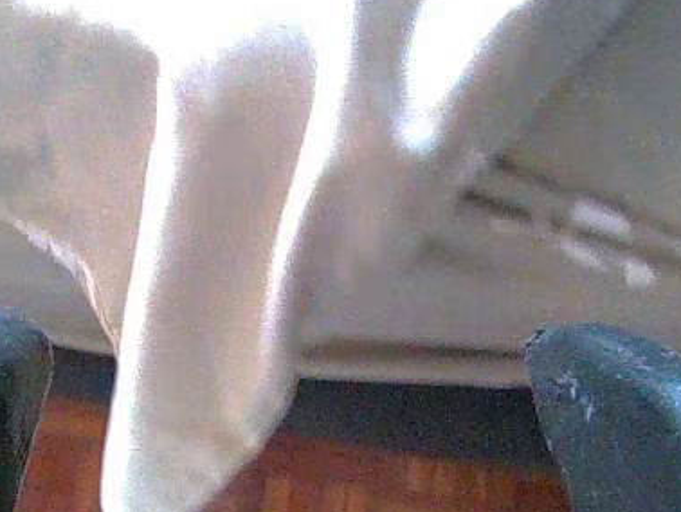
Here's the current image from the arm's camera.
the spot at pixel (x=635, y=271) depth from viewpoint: 27.7 cm
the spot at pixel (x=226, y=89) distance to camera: 14.9 cm
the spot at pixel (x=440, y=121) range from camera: 15.2 cm
